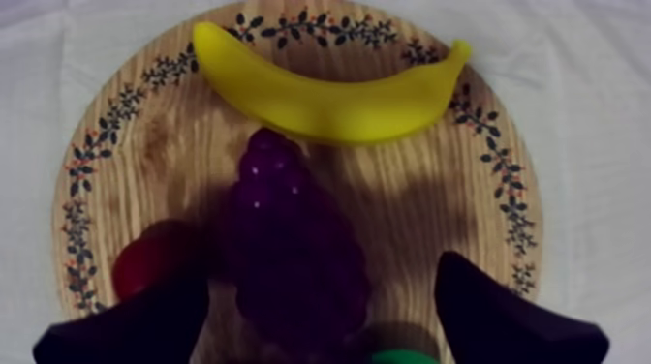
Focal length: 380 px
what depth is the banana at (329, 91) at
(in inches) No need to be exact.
About 7 inches.
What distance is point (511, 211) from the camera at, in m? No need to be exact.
About 0.21 meters.
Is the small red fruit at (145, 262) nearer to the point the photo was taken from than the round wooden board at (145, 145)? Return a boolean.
True
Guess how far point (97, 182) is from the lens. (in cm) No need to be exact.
About 19 centimeters.
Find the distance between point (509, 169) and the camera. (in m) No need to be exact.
About 0.21 meters.
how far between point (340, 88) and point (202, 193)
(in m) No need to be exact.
About 0.09 meters.
